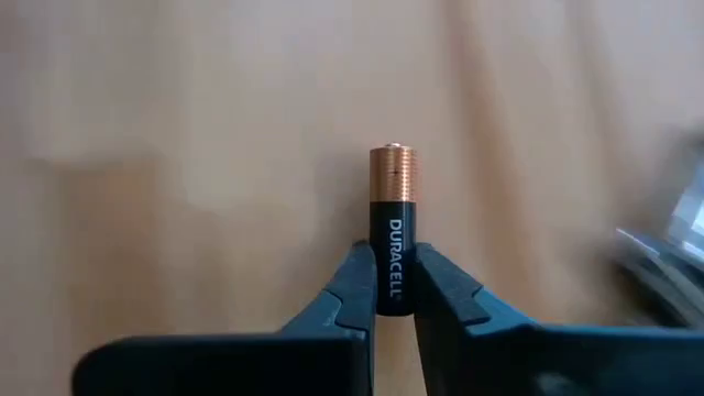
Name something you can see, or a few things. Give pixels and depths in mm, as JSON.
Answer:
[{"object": "copper-topped battery", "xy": [393, 242], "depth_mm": 94}]

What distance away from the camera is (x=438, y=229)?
112mm

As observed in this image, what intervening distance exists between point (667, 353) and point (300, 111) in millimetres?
102

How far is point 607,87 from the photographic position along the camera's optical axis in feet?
0.387

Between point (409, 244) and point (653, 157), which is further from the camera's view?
point (653, 157)

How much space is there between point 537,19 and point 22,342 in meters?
0.192

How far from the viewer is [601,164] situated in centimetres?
11.6

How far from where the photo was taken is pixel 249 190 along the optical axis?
111 mm

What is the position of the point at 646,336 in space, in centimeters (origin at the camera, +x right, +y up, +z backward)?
(2.9, -1.4, -3.5)

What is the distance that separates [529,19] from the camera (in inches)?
4.70

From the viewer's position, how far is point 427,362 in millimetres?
81

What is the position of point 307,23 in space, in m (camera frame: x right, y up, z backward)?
(-0.017, 0.057, -0.117)

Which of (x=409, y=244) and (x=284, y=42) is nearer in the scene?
(x=409, y=244)

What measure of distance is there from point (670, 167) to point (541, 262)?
54 mm

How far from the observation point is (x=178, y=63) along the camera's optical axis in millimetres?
114

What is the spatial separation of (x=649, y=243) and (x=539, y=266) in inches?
1.32

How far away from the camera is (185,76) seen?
0.114m
